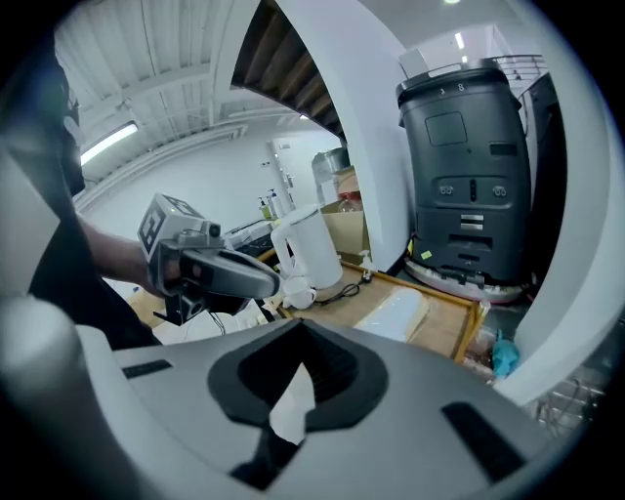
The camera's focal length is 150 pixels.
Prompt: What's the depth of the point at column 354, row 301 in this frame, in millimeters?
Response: Roughly 401 mm.

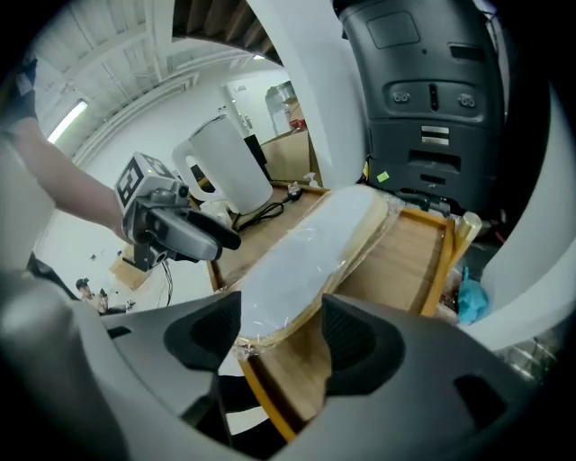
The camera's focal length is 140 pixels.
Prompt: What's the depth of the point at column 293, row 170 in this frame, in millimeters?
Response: Roughly 764 mm.

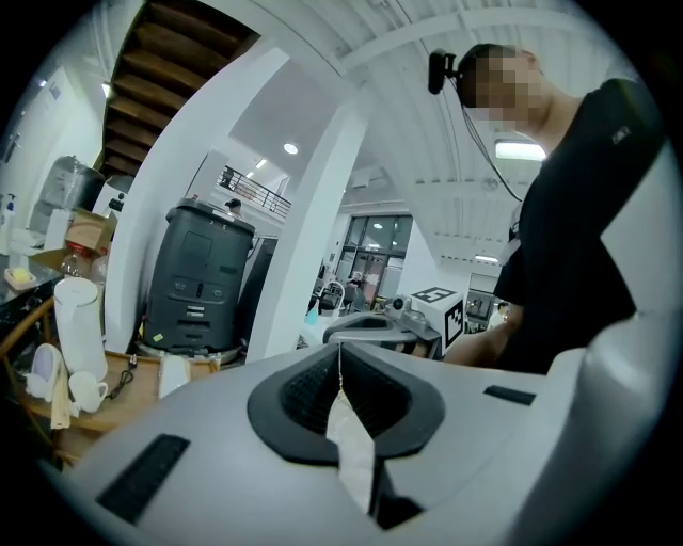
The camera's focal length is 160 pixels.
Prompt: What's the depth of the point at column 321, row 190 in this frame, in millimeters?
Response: Roughly 900 mm.

